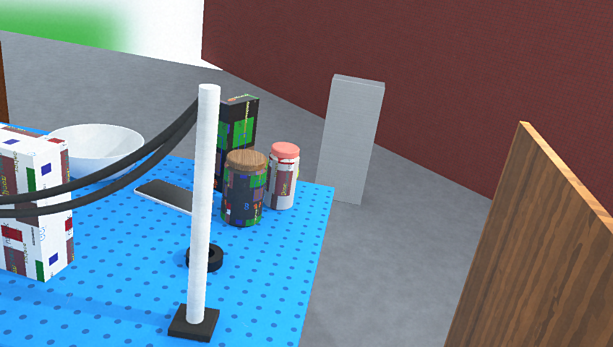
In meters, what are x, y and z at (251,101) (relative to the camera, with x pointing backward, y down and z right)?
(-1.029, -0.149, -0.115)

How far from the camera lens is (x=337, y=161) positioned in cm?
293.1

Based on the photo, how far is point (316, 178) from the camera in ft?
9.826

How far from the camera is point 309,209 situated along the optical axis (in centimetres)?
104.8

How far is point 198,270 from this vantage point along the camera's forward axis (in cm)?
63.6

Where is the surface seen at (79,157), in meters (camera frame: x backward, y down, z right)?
(-0.941, -0.030, -0.432)

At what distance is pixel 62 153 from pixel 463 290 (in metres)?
0.953

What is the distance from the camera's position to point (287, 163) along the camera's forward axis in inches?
38.32

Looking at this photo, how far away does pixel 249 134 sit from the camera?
3.483 ft

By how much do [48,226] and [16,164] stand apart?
0.334 ft

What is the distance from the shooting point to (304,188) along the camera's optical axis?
113.7cm

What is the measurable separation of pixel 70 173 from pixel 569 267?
0.894m

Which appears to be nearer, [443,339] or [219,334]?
[219,334]

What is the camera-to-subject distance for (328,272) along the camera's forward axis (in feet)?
7.682

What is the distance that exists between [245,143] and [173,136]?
49.2cm

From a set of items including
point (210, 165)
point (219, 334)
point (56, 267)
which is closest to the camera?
point (210, 165)

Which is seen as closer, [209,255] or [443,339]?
[209,255]
